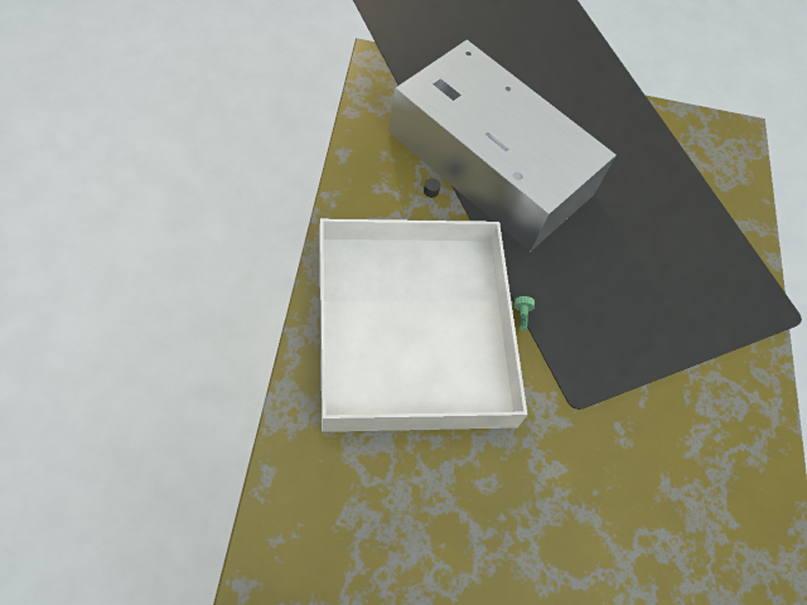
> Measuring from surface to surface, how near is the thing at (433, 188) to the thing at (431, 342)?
6 cm
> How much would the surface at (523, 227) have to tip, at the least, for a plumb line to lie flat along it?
0°
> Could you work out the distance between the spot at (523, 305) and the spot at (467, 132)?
18 cm
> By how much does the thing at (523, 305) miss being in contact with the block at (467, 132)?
7 cm
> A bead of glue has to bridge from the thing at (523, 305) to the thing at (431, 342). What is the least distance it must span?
1 cm
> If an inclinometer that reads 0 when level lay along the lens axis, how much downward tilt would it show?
61°
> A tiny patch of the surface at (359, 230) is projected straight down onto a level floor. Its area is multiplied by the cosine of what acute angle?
90°
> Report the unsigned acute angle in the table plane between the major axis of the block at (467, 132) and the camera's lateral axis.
44°
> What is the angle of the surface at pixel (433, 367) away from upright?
90°
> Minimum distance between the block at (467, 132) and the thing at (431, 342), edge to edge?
2 cm
